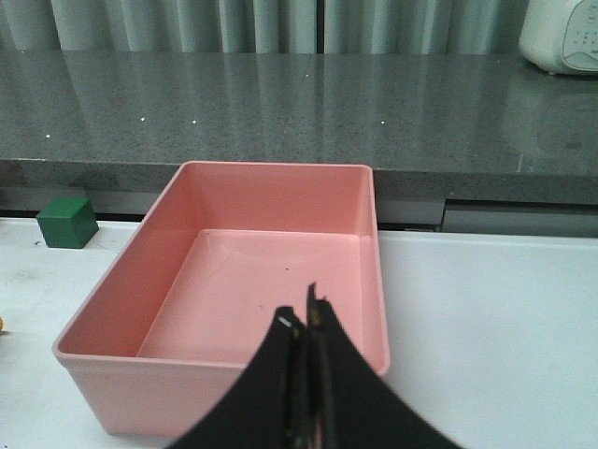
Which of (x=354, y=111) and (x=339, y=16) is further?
(x=339, y=16)

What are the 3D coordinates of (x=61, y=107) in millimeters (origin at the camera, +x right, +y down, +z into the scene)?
(-404, -183, 799)

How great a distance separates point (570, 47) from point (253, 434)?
39.12 inches

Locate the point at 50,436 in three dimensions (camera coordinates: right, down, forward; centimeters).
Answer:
(-20.2, 18.3, 38.2)

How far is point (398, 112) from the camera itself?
2.493ft

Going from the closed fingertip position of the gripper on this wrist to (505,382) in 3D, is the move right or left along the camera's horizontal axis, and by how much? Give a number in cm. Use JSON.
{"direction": "right", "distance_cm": 18.5}

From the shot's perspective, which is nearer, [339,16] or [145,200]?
[145,200]

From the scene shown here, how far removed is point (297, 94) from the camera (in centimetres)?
85.0

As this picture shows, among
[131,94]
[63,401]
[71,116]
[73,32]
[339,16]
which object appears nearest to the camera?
[63,401]

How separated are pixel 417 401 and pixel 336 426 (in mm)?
375

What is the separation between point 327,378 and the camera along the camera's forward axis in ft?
0.26

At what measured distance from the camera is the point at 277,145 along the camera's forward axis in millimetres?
649

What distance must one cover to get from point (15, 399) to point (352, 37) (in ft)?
3.28

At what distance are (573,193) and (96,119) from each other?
69.5cm

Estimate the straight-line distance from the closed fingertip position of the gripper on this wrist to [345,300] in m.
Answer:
0.40

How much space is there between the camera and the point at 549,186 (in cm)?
56.7

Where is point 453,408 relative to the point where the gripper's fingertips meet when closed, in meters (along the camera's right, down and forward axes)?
(0.132, 0.134, 0.280)

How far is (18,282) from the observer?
1.808 ft

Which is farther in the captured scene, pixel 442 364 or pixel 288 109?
pixel 288 109

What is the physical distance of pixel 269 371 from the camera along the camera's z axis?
0.08 m

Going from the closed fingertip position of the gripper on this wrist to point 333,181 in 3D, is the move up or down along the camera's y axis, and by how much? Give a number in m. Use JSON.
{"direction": "up", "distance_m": 0.073}

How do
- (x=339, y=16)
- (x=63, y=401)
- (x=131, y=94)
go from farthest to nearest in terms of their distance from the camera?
(x=339, y=16) > (x=131, y=94) > (x=63, y=401)

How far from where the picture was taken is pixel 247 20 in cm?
113.6

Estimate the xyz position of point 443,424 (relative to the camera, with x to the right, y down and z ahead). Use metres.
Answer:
(0.122, 0.174, 0.384)

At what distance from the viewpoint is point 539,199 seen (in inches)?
22.77

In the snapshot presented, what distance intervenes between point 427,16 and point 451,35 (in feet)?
0.28

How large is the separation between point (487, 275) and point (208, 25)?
92.2 cm
